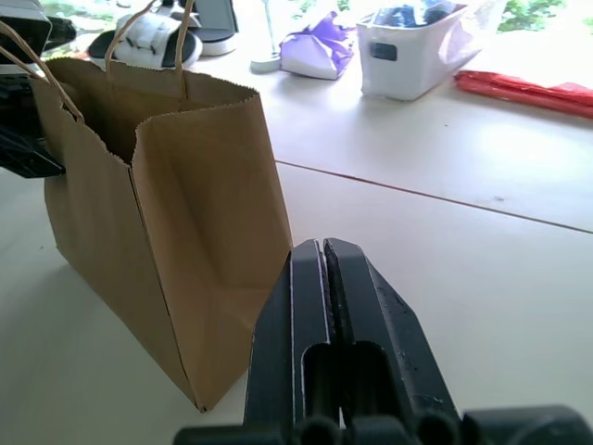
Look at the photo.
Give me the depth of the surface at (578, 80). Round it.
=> 40 cm
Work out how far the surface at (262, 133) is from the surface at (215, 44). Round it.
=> 59 cm
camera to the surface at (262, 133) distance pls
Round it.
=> 16 cm
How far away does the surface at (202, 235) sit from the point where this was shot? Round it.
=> 19 cm
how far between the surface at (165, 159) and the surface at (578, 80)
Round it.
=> 46 cm
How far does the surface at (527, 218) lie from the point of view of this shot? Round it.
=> 30 cm
